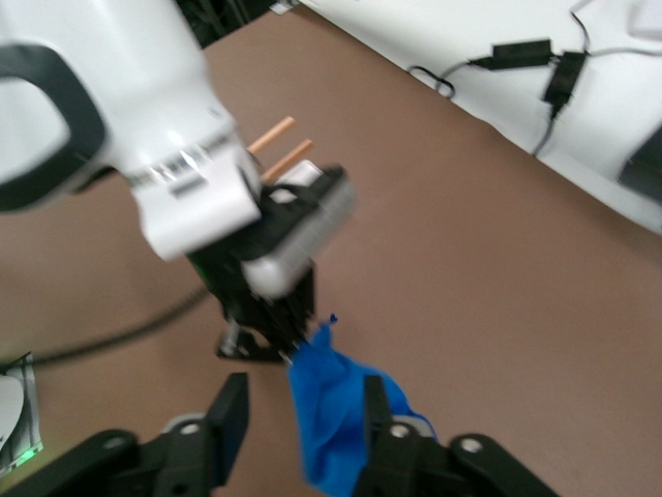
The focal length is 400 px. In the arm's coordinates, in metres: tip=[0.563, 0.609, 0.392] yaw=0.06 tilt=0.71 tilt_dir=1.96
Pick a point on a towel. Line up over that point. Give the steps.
Towel: at (332, 413)
Spot straight below the gripper: (409, 460)
Offset right in the image ≈ -0.021 m
Offset up in the image ≈ 0.012 m
Image right, in the arm's axes = (cos(yaw), sin(yaw)) = (cos(0.06), sin(0.06)) = (0.998, 0.060)
Image up, in the arm's axes = (-sin(yaw), cos(yaw)) = (-0.060, 0.998)
Move = offset right × image right + offset up × image up = -0.021 × (0.998, 0.060) + 0.012 × (-0.060, 0.998) = (-0.022, 0.011) m
New position = tip + move = (0.563, 0.609) + (-0.022, 0.011) = (0.541, 0.620) m
Distance to move = √((-0.022)² + 0.011²) = 0.025 m
Lined up to begin with (within 0.02 m)? 0.025 ≥ 0.02, so no
